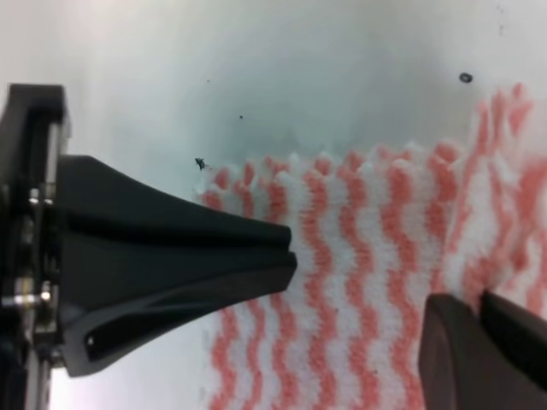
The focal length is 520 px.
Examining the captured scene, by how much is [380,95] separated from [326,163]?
0.029 meters

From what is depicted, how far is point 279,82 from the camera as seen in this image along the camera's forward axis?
0.189 meters

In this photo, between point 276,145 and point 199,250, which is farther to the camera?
point 276,145

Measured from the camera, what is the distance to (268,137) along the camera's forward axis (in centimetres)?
19.0

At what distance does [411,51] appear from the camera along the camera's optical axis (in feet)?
0.563

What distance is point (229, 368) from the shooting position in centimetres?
19.2

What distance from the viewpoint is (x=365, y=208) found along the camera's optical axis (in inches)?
6.35

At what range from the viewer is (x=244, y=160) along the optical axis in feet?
0.634

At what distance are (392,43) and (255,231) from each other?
0.269 feet

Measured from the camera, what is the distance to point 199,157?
0.660 ft

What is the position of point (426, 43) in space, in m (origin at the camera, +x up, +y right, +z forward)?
(0.058, 0.053, 0.170)

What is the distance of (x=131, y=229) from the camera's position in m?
0.127

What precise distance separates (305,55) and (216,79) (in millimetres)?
36

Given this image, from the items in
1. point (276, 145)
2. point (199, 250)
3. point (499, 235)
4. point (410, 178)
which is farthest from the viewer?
point (276, 145)

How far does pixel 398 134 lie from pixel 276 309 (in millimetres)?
72

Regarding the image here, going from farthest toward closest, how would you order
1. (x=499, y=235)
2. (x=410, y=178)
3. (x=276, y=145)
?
(x=276, y=145)
(x=410, y=178)
(x=499, y=235)

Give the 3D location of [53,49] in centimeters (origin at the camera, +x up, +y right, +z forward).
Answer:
(7.4, -9.0, 22.5)

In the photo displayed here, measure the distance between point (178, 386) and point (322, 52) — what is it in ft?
0.446

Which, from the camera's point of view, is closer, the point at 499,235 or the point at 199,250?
the point at 499,235

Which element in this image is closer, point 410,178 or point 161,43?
point 410,178

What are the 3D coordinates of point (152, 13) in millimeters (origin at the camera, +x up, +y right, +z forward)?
(82, -44, 207)

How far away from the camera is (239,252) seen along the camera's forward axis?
0.142 m

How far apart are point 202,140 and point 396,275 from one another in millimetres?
91
